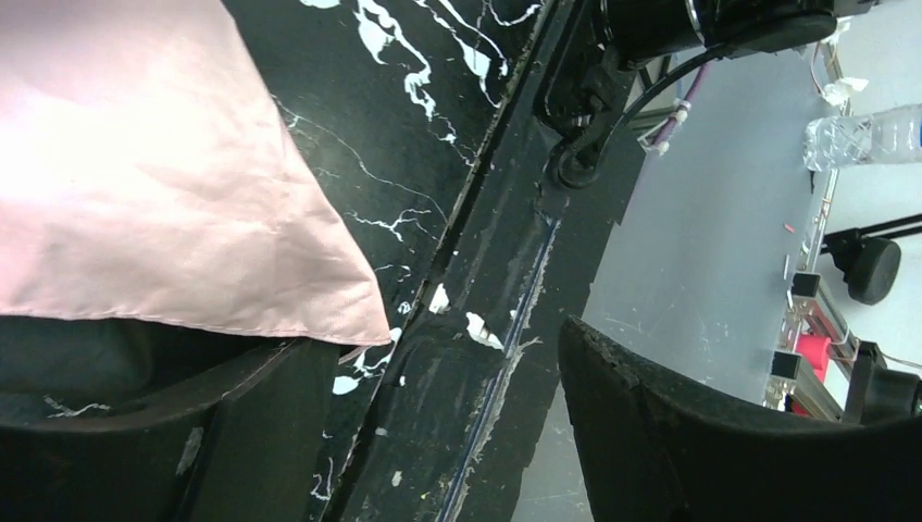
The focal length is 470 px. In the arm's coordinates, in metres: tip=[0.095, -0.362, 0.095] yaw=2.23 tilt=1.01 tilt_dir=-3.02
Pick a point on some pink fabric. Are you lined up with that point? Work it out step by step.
Pink fabric: at (171, 223)
Going straight down, the gripper lands at: (336, 297)
Error right in the image ≈ -0.069 m
Error up in the image ≈ 0.030 m
Image right, in the arm's axes = (cos(yaw), sin(yaw)) = (cos(2.23), sin(2.23)) = (-0.612, 0.790)
Image up, in the arm's axes = (-sin(yaw), cos(yaw)) = (-0.790, -0.612)
Move = error right × image right + error up × image up = -0.069 × (-0.612, 0.790) + 0.030 × (-0.790, -0.612) = (0.019, -0.073) m
New position = tip + move = (0.095, -0.362) + (0.019, -0.073) = (0.114, -0.435) m
Distance to move = √(0.019² + (-0.073)²) = 0.075 m
Lined up (within 0.02 m)? 0.075 ≥ 0.02, so no
